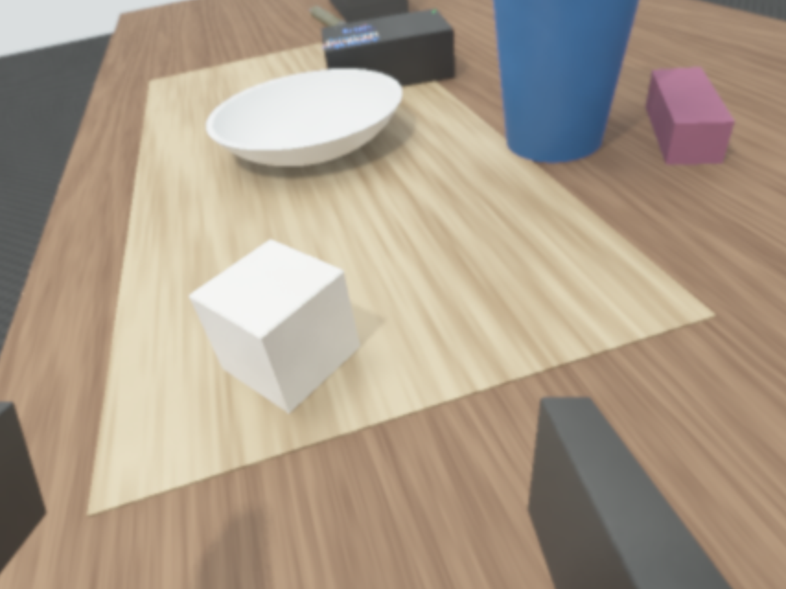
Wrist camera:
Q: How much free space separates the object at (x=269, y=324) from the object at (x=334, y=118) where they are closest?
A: 9.9 centimeters
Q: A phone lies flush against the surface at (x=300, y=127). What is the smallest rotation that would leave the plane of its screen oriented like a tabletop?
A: 2 deg
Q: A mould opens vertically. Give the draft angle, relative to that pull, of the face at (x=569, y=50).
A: 6 deg
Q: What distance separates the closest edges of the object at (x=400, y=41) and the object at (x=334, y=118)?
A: 1.3 centimeters
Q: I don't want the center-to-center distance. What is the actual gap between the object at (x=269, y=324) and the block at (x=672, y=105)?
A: 18.2 centimeters
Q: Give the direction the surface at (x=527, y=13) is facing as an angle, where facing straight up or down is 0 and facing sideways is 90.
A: 84 deg
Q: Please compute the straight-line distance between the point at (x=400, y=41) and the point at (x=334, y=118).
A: 7.4 centimeters
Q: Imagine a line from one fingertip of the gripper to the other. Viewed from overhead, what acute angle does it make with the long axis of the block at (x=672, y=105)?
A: 77 deg
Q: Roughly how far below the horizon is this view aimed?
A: 40 deg
